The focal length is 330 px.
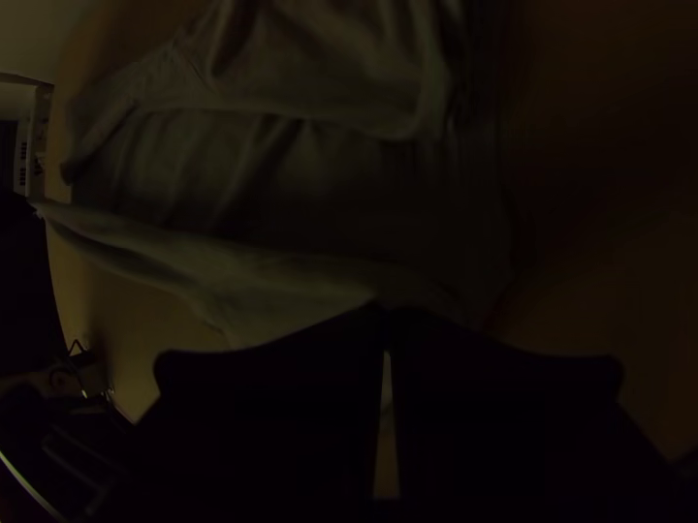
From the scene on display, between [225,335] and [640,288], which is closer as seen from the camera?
[640,288]

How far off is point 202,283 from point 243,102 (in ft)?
0.399

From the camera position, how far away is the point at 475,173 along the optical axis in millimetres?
157

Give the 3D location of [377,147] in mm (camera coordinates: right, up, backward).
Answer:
(13, 54, -151)

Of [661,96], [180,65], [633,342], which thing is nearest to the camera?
[661,96]

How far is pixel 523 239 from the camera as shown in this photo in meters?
0.155

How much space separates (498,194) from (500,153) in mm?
21

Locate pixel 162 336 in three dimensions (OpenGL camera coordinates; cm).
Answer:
(-20.0, -8.5, -31.0)

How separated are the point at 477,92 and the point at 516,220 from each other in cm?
7.1

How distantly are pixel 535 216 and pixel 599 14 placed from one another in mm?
130

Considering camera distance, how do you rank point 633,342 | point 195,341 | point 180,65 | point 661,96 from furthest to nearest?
point 195,341, point 180,65, point 633,342, point 661,96

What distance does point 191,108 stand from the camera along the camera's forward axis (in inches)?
7.59

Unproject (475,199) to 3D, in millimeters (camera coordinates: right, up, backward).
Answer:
(63, 30, -155)

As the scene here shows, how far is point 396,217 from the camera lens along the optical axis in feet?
0.506

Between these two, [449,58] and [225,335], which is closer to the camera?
[449,58]

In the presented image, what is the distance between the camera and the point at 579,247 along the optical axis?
0.143 meters

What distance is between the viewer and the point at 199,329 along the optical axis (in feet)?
0.786

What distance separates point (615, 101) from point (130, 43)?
0.486 meters

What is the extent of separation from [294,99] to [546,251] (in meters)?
0.154

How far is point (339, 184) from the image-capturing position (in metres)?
0.163

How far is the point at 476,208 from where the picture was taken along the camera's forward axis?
15.3 cm

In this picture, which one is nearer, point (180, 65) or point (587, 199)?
point (587, 199)

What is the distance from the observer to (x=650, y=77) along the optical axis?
10.3cm
